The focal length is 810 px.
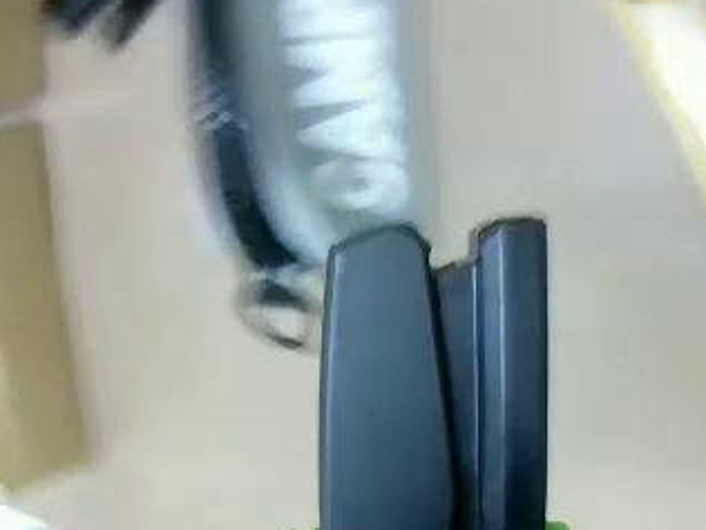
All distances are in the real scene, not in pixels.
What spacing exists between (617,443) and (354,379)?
0.857 feet

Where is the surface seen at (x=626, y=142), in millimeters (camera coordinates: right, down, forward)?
(115, -54, 330)

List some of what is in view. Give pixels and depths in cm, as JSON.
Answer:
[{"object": "grey zip pencil case", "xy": [307, 72], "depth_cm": 35.6}]

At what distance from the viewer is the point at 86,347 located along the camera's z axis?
529 mm

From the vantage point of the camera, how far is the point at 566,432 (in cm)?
36.3

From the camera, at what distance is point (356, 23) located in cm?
35.9

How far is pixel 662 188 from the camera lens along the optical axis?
1.065ft

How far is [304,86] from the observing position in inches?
14.02

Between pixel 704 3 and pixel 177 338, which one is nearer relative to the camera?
pixel 704 3

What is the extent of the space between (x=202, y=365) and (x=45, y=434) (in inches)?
5.04

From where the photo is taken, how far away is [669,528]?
34.2 cm

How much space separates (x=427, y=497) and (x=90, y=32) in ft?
1.448

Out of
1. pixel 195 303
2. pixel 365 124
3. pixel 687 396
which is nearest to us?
pixel 687 396

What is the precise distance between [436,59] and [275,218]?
0.110 metres

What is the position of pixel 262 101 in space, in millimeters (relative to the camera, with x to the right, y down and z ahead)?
(-36, -66, 323)

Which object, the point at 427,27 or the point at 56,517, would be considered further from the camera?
the point at 56,517

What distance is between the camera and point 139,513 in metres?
0.531

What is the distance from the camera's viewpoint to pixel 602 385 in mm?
351
